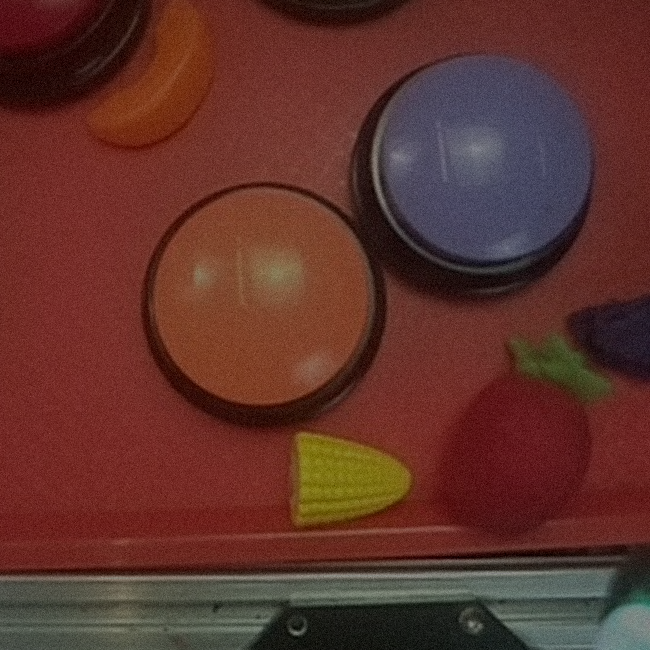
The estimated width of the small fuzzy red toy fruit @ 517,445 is 1.8 inches.
